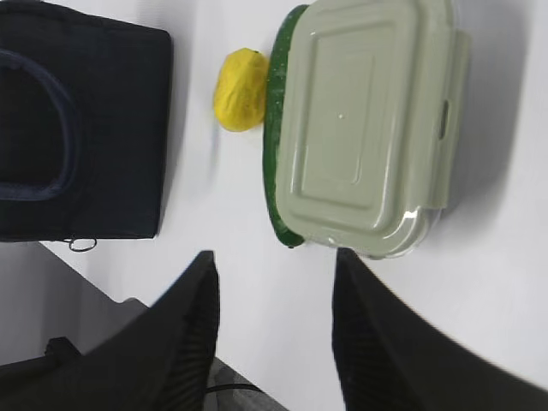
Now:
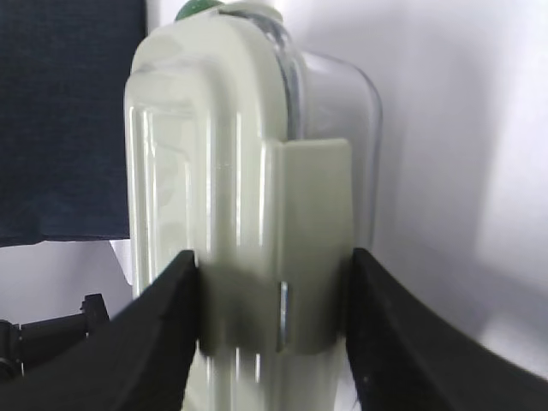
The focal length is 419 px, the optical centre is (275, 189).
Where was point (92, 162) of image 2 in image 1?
[137, 166]
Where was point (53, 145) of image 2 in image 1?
[112, 148]
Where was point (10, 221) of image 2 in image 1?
[67, 213]
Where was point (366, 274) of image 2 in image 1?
on the gripper
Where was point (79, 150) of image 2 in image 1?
[129, 155]
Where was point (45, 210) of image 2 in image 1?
[96, 205]
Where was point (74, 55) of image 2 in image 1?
[135, 81]
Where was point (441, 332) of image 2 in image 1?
on the gripper
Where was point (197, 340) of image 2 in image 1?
on the gripper
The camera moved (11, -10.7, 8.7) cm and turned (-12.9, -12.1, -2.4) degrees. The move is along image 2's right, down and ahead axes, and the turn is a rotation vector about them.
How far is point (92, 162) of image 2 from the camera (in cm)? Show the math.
In image 1: (137, 166)
Lens distortion: small
Without the rotation = (137, 166) rotated by (12.9, 12.1, 2.4) degrees = (230, 68)
Disparity in x = 230 - 92 = 138 px
Pixels from centre = 230 - 275 = -45 px
Depth = (focal length * move right - pixels from centre * move ahead) / disparity = (419 * 11 - (-45) * 8.7) / 138 = (4609 - (-391.5)) / 138 = 5000.5 / 138 = 36.2 cm
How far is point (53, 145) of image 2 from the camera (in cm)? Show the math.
In image 1: (112, 148)
Lens distortion: small
Without the rotation = (112, 148) rotated by (12.9, 12.1, 2.4) degrees = (206, 49)
Disparity in x = 206 - 53 = 153 px
Pixels from centre = 206 - 275 = -69 px
Depth = (focal length * move right - pixels from centre * move ahead) / disparity = (419 * 11 - (-69) * 8.7) / 153 = (4609 - (-600.3)) / 153 = 5209.3 / 153 = 34.0 cm
